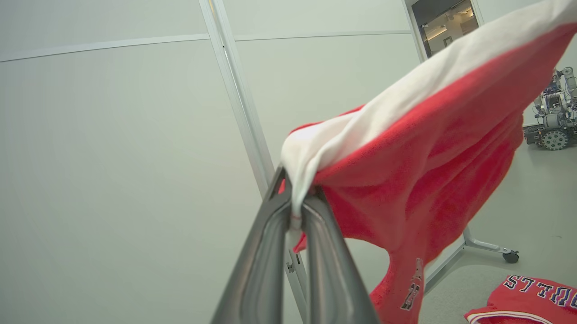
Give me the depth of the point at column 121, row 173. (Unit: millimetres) About 510 millimetres.
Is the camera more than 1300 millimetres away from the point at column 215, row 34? No.
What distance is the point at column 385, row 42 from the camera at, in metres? About 0.991 metres.
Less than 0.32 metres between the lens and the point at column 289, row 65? No.
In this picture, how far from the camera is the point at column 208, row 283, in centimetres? About 56.7 centimetres.
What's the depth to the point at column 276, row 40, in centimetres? About 74.9 centimetres.
